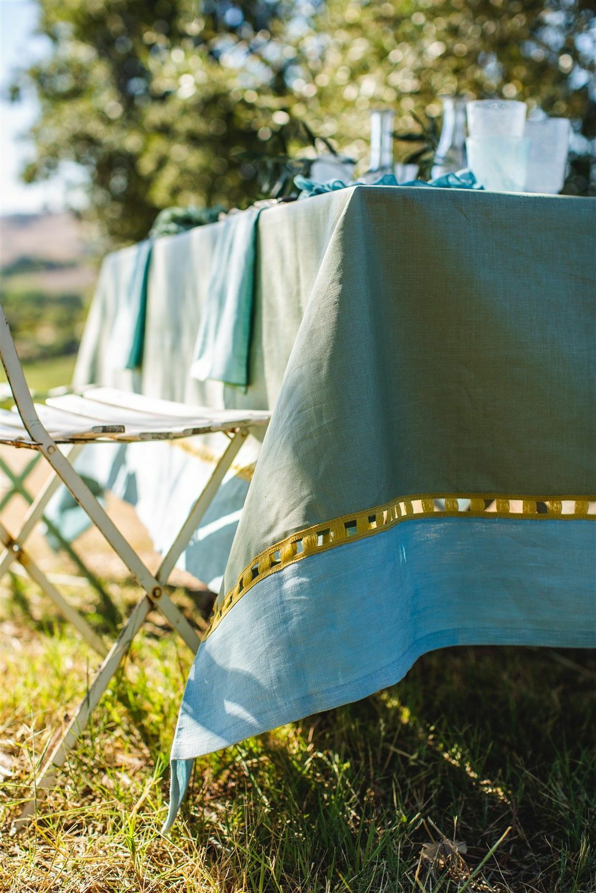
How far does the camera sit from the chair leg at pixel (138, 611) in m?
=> I'd estimate 1.5 m.
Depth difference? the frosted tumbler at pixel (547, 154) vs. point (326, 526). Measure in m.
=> By about 0.4 m.
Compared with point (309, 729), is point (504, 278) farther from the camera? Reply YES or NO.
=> NO
